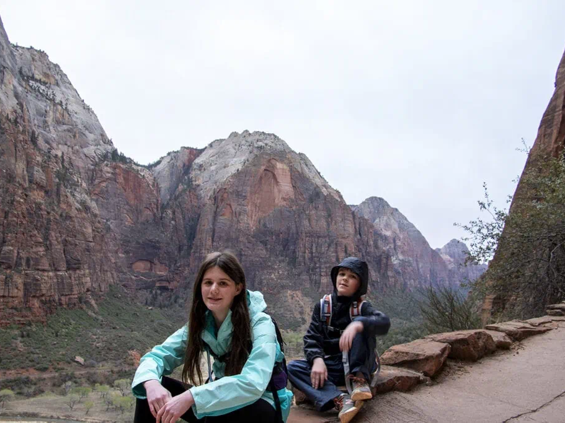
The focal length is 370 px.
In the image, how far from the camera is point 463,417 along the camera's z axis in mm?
3372

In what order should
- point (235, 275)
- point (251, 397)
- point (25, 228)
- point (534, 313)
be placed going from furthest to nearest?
1. point (25, 228)
2. point (534, 313)
3. point (235, 275)
4. point (251, 397)

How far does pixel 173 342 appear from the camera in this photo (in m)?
2.78

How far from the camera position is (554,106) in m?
20.6

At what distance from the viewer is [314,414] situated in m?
3.29

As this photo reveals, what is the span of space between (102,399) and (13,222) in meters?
26.0

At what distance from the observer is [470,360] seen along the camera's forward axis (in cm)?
517

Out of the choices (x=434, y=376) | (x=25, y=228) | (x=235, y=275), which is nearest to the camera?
(x=235, y=275)

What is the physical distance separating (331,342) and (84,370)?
36800 millimetres

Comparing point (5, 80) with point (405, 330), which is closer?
point (405, 330)

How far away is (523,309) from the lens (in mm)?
10775

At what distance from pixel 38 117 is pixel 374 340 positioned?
88.3 metres

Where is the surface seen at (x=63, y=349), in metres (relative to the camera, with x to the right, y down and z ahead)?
(-20.30, 12.84, 35.41)

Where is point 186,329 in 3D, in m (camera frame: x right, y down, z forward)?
(-0.73, 0.89, 2.86)

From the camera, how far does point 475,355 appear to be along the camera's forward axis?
17.0 feet

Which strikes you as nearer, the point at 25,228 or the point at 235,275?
the point at 235,275

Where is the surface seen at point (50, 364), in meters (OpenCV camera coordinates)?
(-19.52, 12.91, 32.18)

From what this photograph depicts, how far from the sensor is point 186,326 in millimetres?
2839

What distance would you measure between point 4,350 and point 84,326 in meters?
11.6

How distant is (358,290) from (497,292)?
10.2m

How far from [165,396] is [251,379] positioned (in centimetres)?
51

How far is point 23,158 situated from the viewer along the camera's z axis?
4600 cm

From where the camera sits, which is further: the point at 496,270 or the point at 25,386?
the point at 25,386
